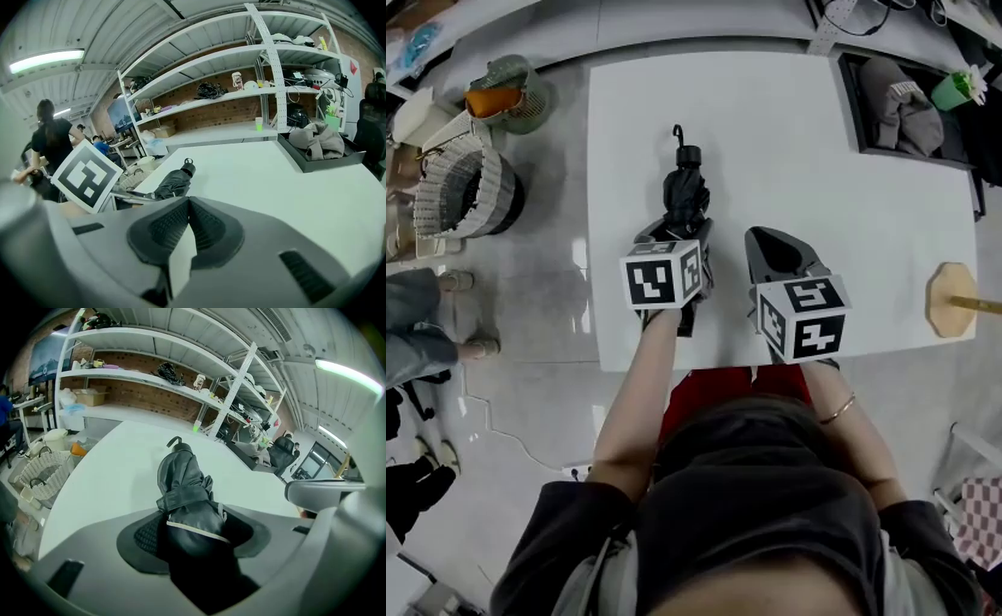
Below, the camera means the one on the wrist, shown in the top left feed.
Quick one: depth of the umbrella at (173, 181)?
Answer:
196 mm
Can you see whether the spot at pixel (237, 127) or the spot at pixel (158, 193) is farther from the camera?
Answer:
The spot at pixel (237, 127)
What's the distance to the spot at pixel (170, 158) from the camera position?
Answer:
457 mm
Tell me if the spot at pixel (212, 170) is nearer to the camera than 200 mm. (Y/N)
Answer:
N
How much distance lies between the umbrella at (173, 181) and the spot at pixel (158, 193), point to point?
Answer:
41 mm
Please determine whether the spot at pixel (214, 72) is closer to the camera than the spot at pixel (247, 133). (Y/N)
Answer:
N
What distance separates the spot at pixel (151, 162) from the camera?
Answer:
1485 mm
